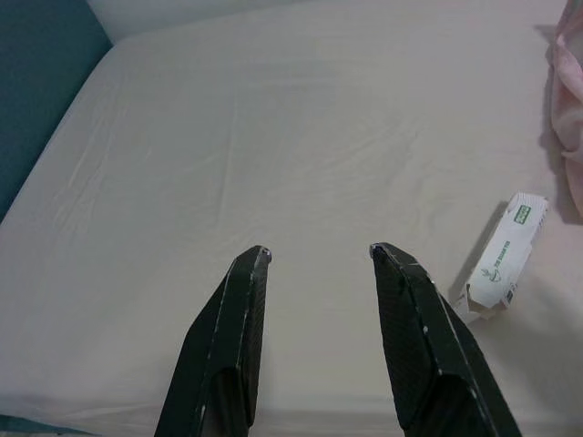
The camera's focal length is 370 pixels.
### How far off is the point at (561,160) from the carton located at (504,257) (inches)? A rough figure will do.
roughly 7 in

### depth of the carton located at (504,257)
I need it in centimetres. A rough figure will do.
Its depth is about 37 cm.

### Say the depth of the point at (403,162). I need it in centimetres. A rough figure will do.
Looks like 51 cm.

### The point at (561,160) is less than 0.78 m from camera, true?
yes

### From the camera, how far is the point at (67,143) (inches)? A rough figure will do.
About 29 in from the camera.

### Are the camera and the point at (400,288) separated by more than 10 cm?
no

